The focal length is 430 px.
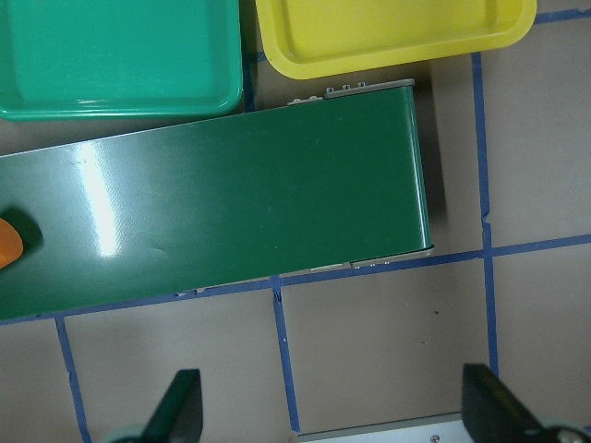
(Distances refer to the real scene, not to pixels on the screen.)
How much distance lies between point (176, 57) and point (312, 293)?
28.6 cm

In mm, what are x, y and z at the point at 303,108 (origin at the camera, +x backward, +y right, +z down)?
(-378, 5, -100)

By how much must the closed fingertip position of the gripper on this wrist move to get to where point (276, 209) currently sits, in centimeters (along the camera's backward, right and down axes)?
(-23.1, -3.1, -6.8)

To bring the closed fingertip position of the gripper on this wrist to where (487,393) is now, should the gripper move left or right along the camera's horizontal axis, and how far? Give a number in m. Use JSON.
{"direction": "right", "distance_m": 0.044}

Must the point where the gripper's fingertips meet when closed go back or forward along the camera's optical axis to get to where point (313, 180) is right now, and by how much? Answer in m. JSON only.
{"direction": "forward", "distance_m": 0.228}

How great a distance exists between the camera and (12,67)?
428mm

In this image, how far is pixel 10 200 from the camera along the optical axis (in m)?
0.39

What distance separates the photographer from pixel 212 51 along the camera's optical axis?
0.43 meters

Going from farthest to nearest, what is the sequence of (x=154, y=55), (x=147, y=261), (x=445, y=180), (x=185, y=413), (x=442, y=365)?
(x=442, y=365) → (x=445, y=180) → (x=154, y=55) → (x=147, y=261) → (x=185, y=413)

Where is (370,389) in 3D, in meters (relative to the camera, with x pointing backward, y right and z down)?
(-0.500, 0.085, 0.195)

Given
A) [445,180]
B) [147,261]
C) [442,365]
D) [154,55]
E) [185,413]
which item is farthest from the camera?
[442,365]

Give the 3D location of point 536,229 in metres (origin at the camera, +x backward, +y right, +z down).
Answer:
(-0.473, 0.263, 0.009)

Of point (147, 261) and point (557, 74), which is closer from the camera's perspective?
point (147, 261)

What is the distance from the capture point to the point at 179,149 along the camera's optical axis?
38.1cm

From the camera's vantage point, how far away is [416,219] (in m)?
0.40

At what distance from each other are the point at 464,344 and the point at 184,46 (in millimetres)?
444

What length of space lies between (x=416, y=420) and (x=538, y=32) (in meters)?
0.45

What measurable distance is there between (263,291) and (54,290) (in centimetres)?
20.4

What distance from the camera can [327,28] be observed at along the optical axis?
433 millimetres

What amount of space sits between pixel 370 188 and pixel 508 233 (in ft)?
0.62

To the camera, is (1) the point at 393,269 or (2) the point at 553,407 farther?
(2) the point at 553,407

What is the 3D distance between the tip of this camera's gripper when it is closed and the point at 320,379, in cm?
36.0

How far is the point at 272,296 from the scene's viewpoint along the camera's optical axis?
0.48 metres

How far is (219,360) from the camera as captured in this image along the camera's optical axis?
0.49m

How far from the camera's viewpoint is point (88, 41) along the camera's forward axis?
429 mm

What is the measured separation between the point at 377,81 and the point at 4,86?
373 millimetres

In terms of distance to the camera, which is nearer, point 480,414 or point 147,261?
point 480,414
